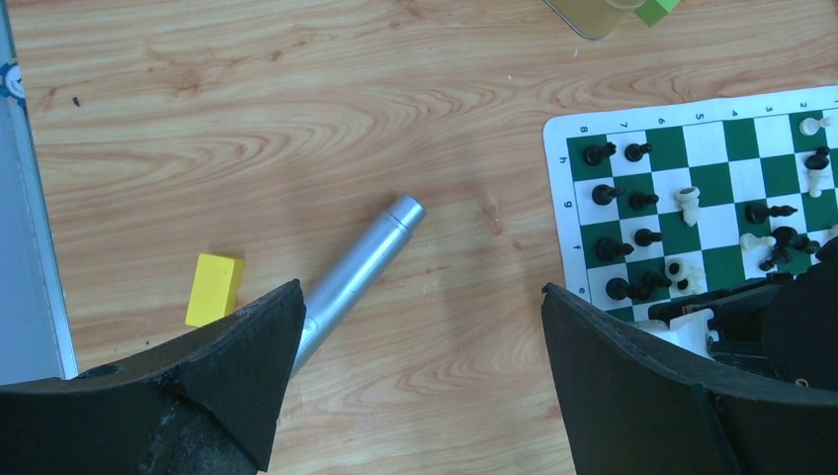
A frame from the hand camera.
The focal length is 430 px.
the yellow block depth from viewpoint:
29.3 centimeters
lateral correction for the yellow block:
left
